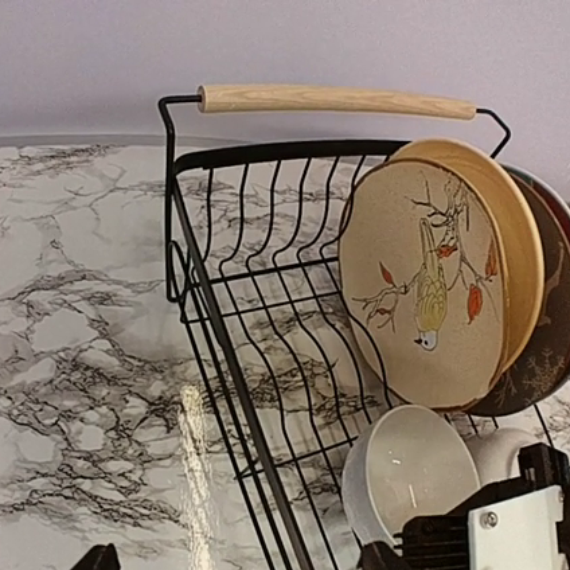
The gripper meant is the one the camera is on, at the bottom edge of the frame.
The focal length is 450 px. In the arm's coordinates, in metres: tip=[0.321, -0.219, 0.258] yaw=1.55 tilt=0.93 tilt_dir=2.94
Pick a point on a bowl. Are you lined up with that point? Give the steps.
Bowl: pixel (408, 469)
Going straight down, the gripper lands at: (168, 559)
Offset right in the picture: about 0.170 m
Offset up in the picture: about 0.059 m
Picture right, in the arm's axes = (cos(yaw), sin(yaw)) = (cos(1.55), sin(1.55)) = (0.021, 1.000)
Picture up, in the arm's axes = (-sin(yaw), cos(yaw)) = (-1.000, 0.021)
Move = offset right * picture right + offset up * picture up = 0.170 * (0.021, 1.000) + 0.059 * (-1.000, 0.021) = (-0.055, 0.171) m
New position = tip + move = (0.321, -0.219) + (-0.055, 0.171) = (0.266, -0.048) m
Length of the move = sqrt((-0.055)^2 + 0.171^2) = 0.180 m
Lined up (within 0.02 m)? 0.180 >= 0.02, so no
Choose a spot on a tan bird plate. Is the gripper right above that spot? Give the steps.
Tan bird plate: pixel (422, 265)
Going straight down, the gripper lands at: (168, 559)
Offset right in the picture: about 0.173 m
Offset up in the picture: about 0.200 m
Picture right, in the arm's axes = (cos(yaw), sin(yaw)) = (cos(1.55), sin(1.55)) = (0.021, 1.000)
Picture up, in the arm's axes = (-sin(yaw), cos(yaw)) = (-1.000, 0.021)
Move = offset right * picture right + offset up * picture up = 0.173 * (0.021, 1.000) + 0.200 * (-1.000, 0.021) = (-0.196, 0.177) m
New position = tip + move = (0.321, -0.219) + (-0.196, 0.177) = (0.125, -0.042) m
Length of the move = sqrt((-0.196)^2 + 0.177^2) = 0.264 m
Lined up (within 0.02 m)? 0.264 >= 0.02, so no
